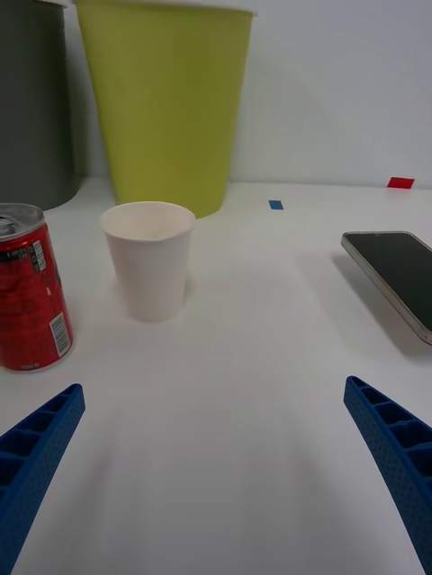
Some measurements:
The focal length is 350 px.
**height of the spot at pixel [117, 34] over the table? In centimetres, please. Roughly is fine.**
around 20 centimeters

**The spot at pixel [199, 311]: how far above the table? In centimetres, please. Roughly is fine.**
around 0 centimeters

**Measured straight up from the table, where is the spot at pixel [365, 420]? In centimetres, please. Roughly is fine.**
around 9 centimeters

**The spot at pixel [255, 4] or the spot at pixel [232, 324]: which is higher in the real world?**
the spot at pixel [255, 4]

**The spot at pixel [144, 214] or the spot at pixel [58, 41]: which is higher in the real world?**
the spot at pixel [58, 41]

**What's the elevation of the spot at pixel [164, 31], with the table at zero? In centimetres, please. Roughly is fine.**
around 20 centimeters

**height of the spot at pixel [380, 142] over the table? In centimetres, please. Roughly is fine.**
around 8 centimeters

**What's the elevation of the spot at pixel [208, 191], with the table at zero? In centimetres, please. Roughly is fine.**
around 3 centimeters

